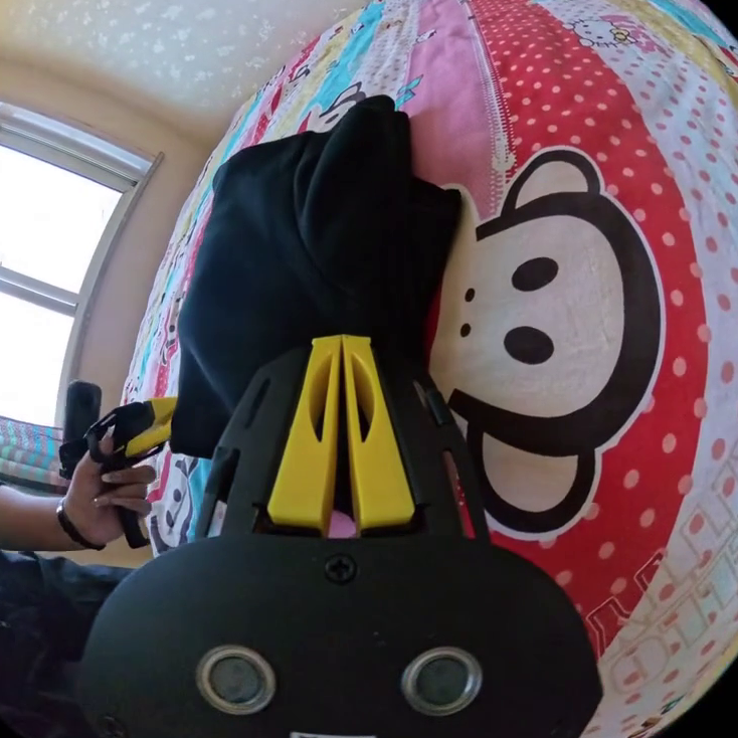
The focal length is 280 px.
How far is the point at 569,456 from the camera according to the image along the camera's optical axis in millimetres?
95

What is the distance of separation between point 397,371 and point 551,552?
9.9 centimetres

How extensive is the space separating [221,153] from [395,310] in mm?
1145

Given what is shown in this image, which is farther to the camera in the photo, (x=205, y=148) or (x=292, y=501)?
(x=205, y=148)

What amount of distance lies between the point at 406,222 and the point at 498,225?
5.2 centimetres

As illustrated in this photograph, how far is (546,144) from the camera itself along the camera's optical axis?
11.6cm

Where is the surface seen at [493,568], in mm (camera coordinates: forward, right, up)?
(47, 26, -41)

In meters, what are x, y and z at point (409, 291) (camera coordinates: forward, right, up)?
(0.147, 0.022, 0.042)

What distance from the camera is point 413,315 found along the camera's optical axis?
147mm

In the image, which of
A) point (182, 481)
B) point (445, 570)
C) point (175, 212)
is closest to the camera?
point (445, 570)

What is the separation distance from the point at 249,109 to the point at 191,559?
1357mm

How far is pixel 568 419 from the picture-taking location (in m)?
0.099

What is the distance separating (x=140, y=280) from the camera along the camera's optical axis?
1043mm

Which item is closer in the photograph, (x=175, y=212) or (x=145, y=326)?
(x=145, y=326)

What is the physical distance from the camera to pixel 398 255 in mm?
146

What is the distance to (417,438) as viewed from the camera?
0.259 feet

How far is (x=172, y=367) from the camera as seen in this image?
0.421 meters

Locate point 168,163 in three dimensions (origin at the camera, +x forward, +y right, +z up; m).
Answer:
(1.016, -1.085, 1.130)

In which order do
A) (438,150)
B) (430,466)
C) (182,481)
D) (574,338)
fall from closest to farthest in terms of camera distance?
(430,466), (574,338), (438,150), (182,481)

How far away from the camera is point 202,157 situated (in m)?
1.147

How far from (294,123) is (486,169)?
16.56 inches

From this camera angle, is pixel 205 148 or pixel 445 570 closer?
pixel 445 570
